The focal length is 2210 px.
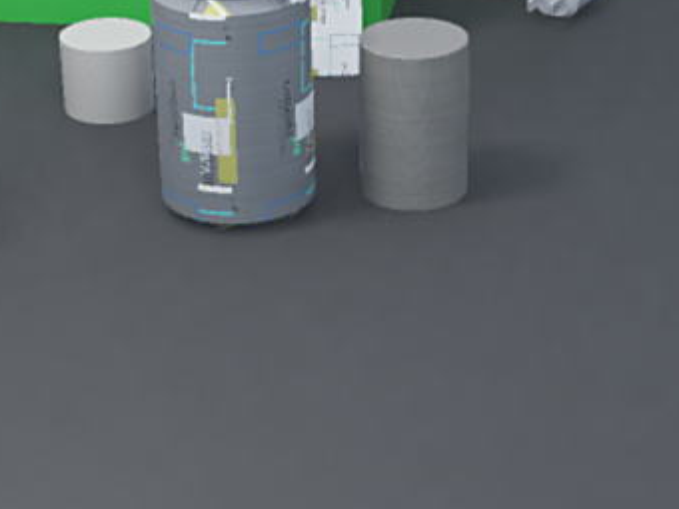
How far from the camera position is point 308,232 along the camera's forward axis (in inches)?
37.54

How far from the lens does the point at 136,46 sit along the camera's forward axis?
1.053m

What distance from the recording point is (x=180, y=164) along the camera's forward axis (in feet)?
3.103

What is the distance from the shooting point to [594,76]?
110.5 centimetres

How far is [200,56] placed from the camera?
36.07 inches
